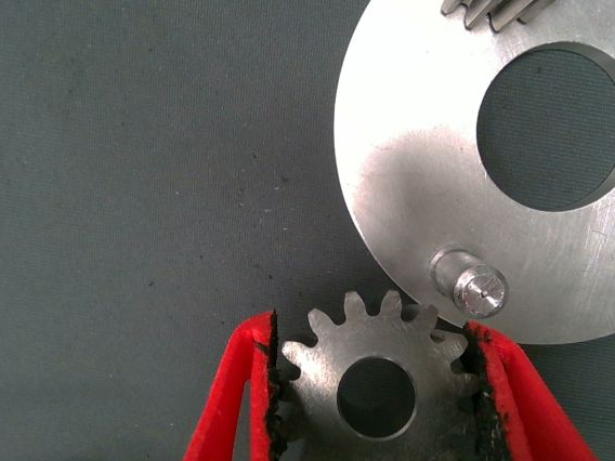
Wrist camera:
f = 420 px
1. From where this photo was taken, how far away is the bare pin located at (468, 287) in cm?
11.4 cm
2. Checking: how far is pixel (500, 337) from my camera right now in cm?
8.0 cm
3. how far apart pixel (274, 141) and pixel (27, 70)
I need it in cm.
8.4 cm
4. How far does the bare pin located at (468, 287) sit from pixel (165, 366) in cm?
10.7 cm
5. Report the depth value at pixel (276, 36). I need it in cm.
13.5 cm
